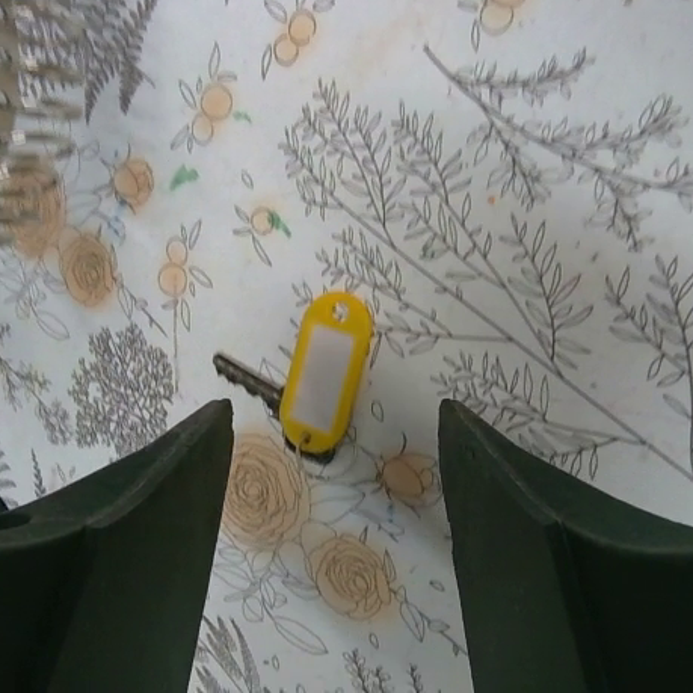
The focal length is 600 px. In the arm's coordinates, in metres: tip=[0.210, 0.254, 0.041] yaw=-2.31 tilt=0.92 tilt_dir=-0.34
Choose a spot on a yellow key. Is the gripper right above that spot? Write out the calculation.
Yellow key: at (329, 357)
Spot straight below the gripper: (378, 398)
Error right in the image ≈ -0.015 m
Error up in the image ≈ 0.012 m
Image right, in the arm's axes = (cos(yaw), sin(yaw)) = (cos(-2.31), sin(-2.31)) = (-0.674, -0.739)
Image up, in the arm's axes = (-sin(yaw), cos(yaw)) = (0.739, -0.674)
Move = error right * image right + error up * image up = -0.015 * (-0.674, -0.739) + 0.012 * (0.739, -0.674) = (0.019, 0.003) m
New position = tip + move = (0.210, 0.254) + (0.019, 0.003) = (0.229, 0.257) m
Length of the move = sqrt(0.019^2 + 0.003^2) = 0.019 m
Lined up (within 0.02 m)? 0.019 < 0.02, so yes
